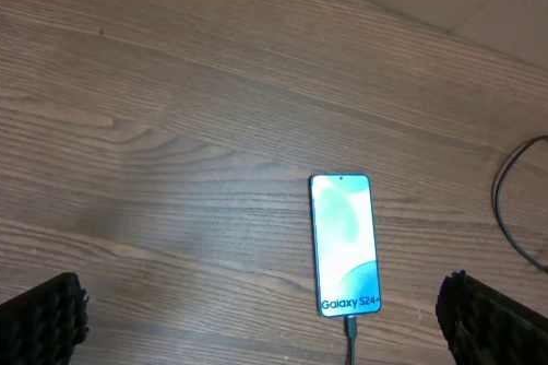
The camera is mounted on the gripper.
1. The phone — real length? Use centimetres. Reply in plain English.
The span of the phone along its longest direction is 15.8 cm.
